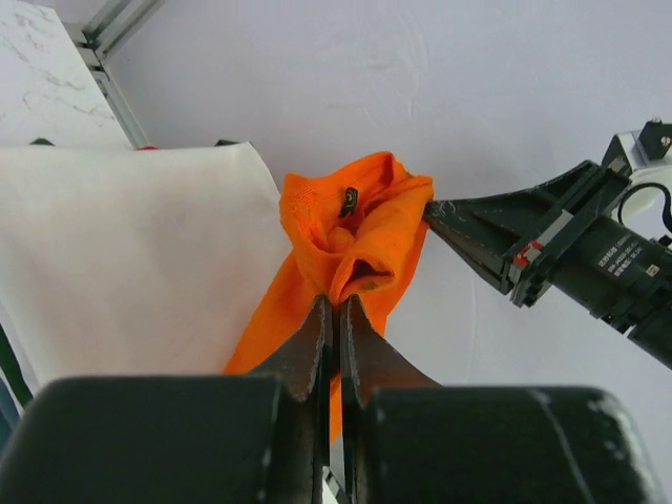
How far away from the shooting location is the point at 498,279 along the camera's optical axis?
0.287 m

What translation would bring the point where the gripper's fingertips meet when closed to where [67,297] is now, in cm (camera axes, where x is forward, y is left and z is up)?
(7.5, 14.9, -0.6)

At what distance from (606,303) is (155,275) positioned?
28.2 centimetres

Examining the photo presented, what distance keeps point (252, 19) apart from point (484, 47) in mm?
252

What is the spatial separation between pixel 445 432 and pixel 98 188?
0.285 metres

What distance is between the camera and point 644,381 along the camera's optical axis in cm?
42.6

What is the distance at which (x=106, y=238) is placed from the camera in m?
0.252

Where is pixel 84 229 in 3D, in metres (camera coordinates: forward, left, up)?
(0.244, 0.154, 0.014)

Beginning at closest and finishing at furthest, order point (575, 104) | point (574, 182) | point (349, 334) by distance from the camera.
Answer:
point (349, 334) → point (574, 182) → point (575, 104)

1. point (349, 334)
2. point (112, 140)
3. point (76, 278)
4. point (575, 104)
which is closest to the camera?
point (349, 334)

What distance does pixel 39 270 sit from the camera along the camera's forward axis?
21.7 centimetres

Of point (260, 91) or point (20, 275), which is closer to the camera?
point (20, 275)

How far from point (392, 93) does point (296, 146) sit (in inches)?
4.94

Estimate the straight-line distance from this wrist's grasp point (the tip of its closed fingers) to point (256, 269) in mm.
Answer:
193

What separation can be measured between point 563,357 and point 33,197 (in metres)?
0.491

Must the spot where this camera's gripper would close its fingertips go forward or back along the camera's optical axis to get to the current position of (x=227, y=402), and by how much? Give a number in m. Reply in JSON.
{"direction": "back", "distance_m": 0.117}

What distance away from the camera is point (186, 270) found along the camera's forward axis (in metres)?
0.287

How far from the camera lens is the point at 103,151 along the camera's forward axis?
27.2 centimetres

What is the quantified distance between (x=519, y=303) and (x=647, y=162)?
0.116 meters

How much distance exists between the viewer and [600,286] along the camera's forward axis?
0.243 metres

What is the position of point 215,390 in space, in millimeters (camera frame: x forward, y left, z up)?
(33, 10, -11)

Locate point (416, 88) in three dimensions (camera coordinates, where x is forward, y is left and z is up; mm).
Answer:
(417, -76, 168)

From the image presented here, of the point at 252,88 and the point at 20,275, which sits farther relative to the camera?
the point at 252,88

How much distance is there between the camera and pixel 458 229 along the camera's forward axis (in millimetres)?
292

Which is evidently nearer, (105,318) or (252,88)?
(105,318)

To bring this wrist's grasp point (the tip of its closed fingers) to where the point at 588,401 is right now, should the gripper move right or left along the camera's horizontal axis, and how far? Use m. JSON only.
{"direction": "right", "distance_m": 0.021}

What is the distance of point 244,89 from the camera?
483 millimetres
